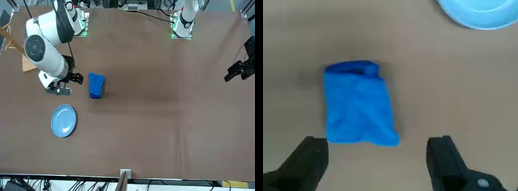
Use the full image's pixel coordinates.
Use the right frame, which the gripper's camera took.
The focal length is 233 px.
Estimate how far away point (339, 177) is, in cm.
49.8
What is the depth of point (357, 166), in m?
0.493
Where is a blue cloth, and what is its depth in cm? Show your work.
Location: (358, 103)
Endpoints: (325, 106), (390, 102)
Span in pixels = √((390 − 325)² + (106 − 102)²) = 65 px
Actual span ≈ 11.7 cm
Depth = focal length × actual span / span in pixels = 233 × 11.7 / 65 = 41.9 cm
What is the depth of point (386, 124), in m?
0.440
